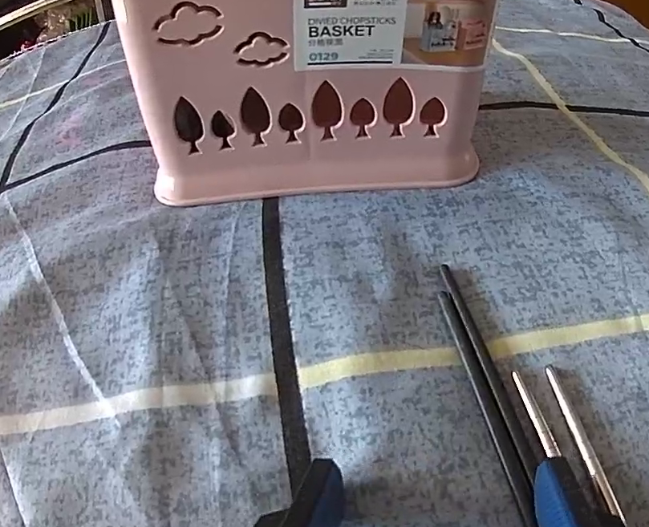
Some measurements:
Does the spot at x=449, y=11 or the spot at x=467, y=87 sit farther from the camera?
spot at x=467, y=87

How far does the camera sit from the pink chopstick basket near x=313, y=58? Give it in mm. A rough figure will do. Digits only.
170

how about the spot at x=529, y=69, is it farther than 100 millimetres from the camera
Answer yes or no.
Yes

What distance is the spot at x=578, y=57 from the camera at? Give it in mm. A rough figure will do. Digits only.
311

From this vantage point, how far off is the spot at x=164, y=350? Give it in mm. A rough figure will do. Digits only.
153

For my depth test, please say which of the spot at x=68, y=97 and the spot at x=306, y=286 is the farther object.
spot at x=68, y=97

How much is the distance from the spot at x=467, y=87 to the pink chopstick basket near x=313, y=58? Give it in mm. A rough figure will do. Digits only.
60

